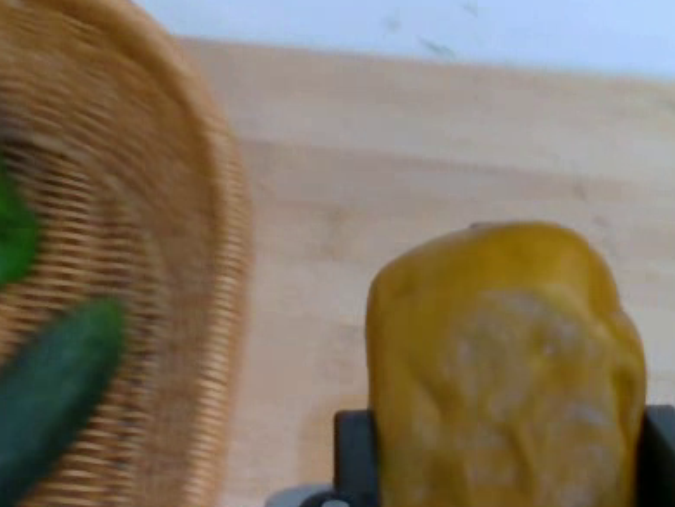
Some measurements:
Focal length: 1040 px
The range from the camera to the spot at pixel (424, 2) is 446 mm.
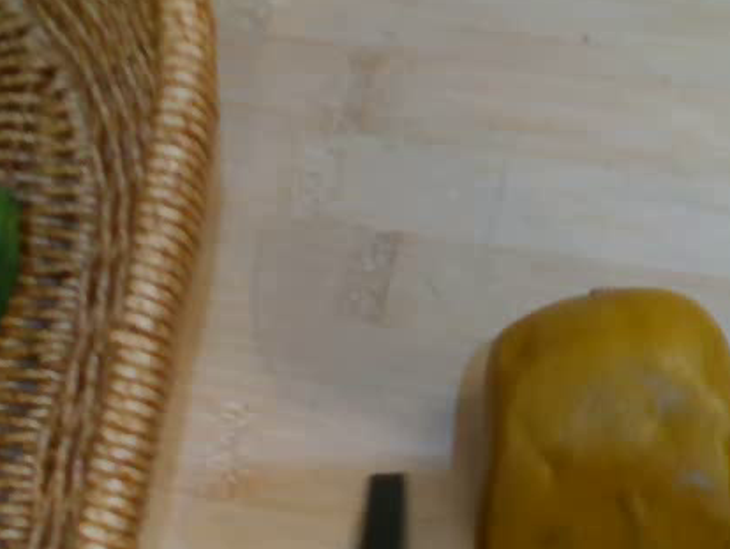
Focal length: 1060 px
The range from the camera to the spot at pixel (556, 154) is 258 mm.
